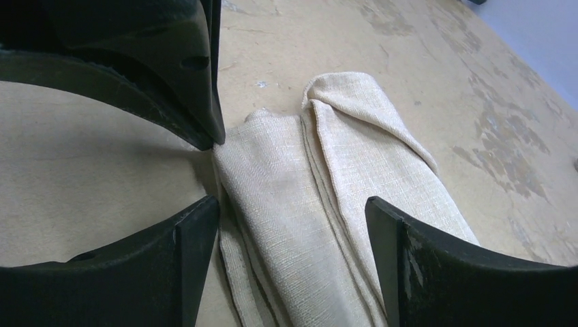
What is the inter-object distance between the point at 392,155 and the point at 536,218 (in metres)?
0.151

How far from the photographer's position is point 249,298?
0.131m

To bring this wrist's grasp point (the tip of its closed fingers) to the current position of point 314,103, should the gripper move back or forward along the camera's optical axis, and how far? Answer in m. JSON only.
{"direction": "forward", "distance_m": 0.038}

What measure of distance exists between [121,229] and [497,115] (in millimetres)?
337

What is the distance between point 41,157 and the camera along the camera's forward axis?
0.124 metres

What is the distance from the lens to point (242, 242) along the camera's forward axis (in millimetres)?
140

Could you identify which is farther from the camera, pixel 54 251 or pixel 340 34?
pixel 340 34

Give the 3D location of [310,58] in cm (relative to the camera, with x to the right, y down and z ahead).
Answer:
(1.2, -8.1, 22.0)

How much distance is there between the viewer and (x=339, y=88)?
0.679 feet

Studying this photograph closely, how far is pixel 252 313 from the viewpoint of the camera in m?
0.129

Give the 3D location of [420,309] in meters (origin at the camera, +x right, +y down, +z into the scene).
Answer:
(0.036, 0.040, 0.083)

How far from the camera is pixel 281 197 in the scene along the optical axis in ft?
0.499

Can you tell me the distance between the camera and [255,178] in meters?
0.150

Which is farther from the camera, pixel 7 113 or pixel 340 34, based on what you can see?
pixel 340 34

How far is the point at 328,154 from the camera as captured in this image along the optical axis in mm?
173

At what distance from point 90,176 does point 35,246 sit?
0.033 metres

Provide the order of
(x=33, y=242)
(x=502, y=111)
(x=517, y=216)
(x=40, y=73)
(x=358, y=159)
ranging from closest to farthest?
(x=40, y=73) → (x=33, y=242) → (x=358, y=159) → (x=517, y=216) → (x=502, y=111)

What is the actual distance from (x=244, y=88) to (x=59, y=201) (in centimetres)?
11.0

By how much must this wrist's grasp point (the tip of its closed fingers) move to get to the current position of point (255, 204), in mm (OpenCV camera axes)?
(-17, 2, -7)

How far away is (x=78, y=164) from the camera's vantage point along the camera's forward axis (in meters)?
0.128

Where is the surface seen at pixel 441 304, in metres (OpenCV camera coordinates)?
(0.036, 0.033, 0.072)

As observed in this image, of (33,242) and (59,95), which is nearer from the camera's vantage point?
(33,242)

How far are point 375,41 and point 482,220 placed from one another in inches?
6.83

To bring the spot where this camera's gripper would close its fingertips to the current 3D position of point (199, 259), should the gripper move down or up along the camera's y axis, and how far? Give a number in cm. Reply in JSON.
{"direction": "down", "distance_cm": 2.1}

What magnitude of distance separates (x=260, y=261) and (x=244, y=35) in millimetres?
153

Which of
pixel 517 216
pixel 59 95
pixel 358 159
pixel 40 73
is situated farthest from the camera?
pixel 517 216

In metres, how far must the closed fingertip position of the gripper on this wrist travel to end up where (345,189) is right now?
0.038
